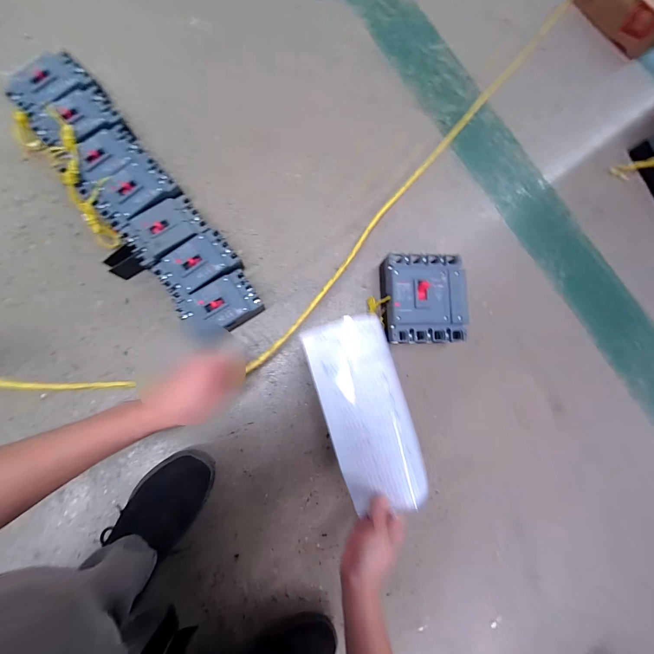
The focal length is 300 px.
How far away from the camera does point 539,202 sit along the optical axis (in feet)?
2.19

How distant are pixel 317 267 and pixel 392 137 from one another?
32.4cm

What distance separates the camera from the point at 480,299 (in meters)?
0.64

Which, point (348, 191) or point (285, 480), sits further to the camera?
point (348, 191)

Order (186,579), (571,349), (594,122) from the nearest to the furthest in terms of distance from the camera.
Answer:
1. (186,579)
2. (571,349)
3. (594,122)

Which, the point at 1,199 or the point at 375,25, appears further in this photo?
the point at 375,25

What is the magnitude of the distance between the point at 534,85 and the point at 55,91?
1.06 meters

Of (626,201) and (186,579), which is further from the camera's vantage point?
(626,201)

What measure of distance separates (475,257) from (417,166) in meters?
0.23

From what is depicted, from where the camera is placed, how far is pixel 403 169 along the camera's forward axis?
0.63 metres

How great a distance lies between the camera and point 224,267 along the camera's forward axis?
521 mm

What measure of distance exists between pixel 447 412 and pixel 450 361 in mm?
101

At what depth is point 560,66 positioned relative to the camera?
2.457ft

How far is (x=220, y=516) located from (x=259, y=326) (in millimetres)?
343

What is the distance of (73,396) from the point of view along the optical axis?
519mm

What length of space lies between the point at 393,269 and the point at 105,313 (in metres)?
0.53

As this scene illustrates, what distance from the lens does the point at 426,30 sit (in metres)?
0.69

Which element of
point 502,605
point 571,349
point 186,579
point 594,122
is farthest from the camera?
point 594,122

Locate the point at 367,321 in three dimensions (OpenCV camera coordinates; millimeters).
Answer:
(67, -10, 505)

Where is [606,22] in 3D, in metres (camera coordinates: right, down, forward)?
(0.657, -0.718, 0.709)

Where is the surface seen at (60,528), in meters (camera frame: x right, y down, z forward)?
(-0.428, 0.323, 0.484)

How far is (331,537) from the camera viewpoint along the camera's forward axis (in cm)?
54.2

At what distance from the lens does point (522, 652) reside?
54.8cm
